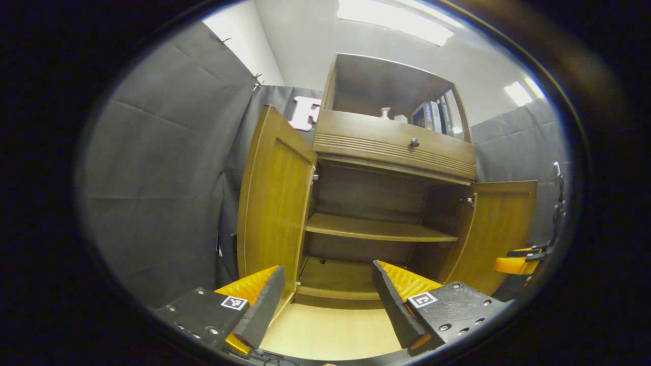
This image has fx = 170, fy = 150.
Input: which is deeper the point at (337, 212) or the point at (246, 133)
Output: the point at (246, 133)
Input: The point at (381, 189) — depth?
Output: 79.1 centimetres
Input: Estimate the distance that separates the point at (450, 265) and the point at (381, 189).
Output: 53.7 centimetres
